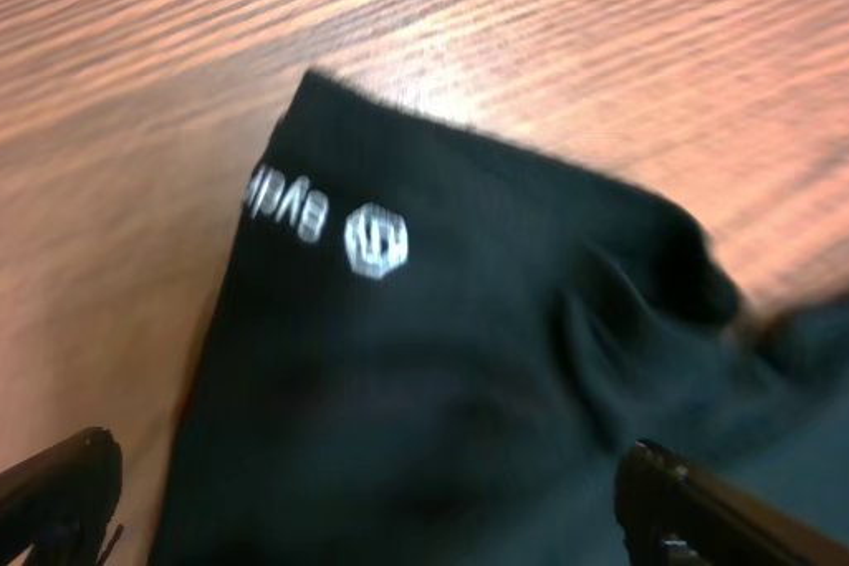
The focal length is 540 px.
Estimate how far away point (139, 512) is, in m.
0.159
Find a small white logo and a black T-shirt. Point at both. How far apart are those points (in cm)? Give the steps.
Small white logo: pixel (376, 229), depth ~ 15.4 cm
Black T-shirt: pixel (479, 303), depth ~ 16.1 cm
Gap across the image ~ 3.8 cm
Depth gap = 16.1 - 15.4 = 0.7 cm
Straight-line distance = sqrt(gap across the image**2 + depth gap**2) = sqrt(3.8**2 + 0.7**2) = 3.9 cm
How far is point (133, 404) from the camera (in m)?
0.157
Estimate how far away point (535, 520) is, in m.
0.163
